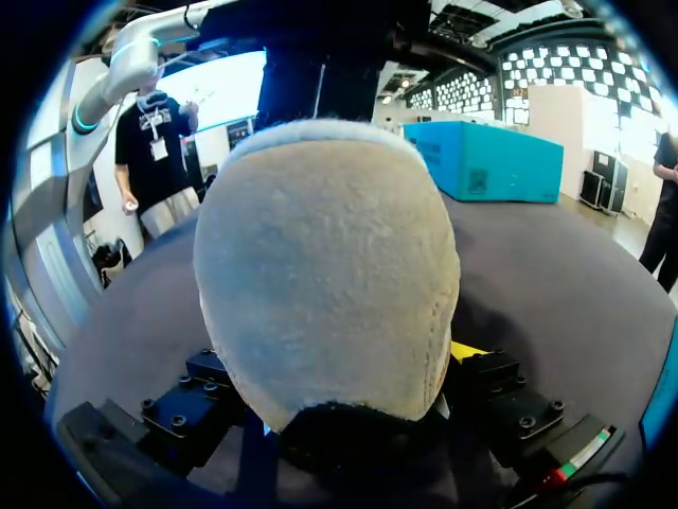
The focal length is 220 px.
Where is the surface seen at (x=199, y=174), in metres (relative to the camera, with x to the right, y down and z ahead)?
(-2.007, -1.124, 2.237)

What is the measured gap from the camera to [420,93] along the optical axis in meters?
4.796

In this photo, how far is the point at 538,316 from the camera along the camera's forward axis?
12.7cm

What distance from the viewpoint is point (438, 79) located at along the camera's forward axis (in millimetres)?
4260

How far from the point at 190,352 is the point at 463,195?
0.421 metres

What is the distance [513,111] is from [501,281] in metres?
5.879

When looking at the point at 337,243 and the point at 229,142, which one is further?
the point at 229,142

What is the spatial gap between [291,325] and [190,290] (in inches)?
8.82

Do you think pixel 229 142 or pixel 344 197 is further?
pixel 229 142

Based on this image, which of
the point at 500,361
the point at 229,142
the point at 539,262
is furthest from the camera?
the point at 229,142

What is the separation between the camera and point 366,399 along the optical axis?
4.8 centimetres

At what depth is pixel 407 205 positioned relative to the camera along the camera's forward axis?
4.4cm

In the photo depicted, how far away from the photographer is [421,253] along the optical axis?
0.046m

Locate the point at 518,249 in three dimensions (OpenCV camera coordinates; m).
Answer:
(0.191, -0.013, 0.208)

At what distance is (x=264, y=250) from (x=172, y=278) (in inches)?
11.03

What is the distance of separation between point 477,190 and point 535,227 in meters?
0.124

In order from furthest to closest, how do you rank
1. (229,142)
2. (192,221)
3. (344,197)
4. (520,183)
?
(229,142) → (192,221) → (520,183) → (344,197)

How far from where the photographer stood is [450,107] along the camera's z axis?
4436 mm

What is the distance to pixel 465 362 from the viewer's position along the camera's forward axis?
6.9cm

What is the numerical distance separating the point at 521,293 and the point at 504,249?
75 millimetres

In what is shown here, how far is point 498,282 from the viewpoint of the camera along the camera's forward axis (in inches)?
6.59

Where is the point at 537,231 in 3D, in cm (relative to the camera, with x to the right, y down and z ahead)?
(26.8, -4.2, 24.2)

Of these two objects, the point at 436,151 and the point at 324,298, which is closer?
the point at 324,298
